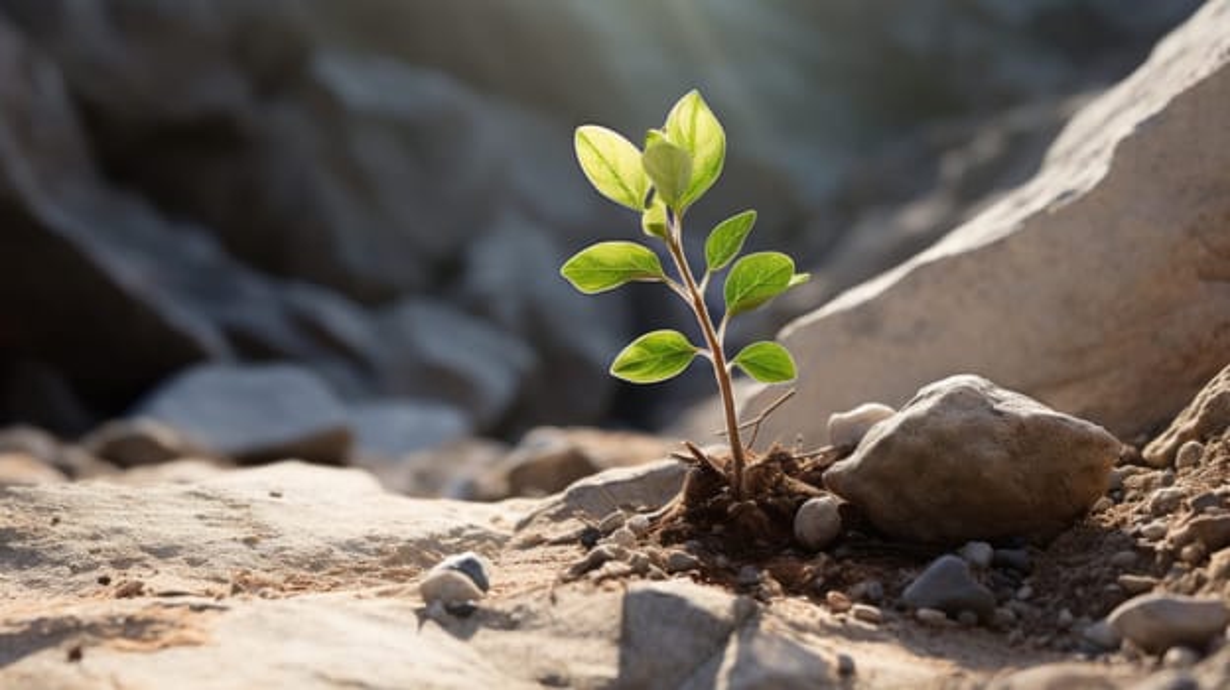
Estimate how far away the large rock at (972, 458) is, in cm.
75.8
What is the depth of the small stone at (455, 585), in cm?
71.9
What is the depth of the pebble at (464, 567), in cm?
73.5
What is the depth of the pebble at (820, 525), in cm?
76.8
